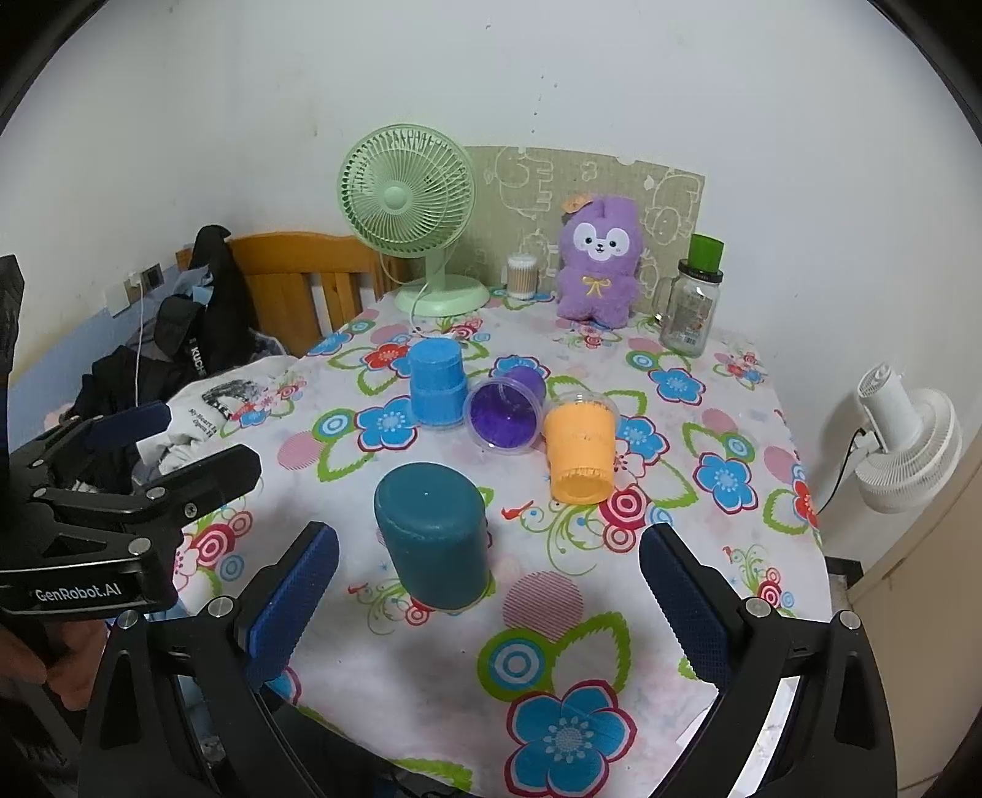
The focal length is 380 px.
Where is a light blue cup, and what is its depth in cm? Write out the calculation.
Position in the image: (436, 383)
Edge pixels: (433, 337), (442, 427)
Apparent span = √((442 − 433)² + (427 − 337)²) = 90 px
Physical span ≈ 9.5 cm
Depth = focal length × physical span / apparent span = 380 × 9.5 / 90 = 40.1 cm
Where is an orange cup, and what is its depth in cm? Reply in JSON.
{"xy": [580, 451], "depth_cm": 30.1}
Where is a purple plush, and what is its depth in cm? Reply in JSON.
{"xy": [598, 258], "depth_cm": 54.1}
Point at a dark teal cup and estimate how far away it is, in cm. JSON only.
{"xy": [433, 534], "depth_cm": 18.4}
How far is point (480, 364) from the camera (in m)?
0.502
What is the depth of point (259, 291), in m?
0.898
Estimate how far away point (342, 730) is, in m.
0.172
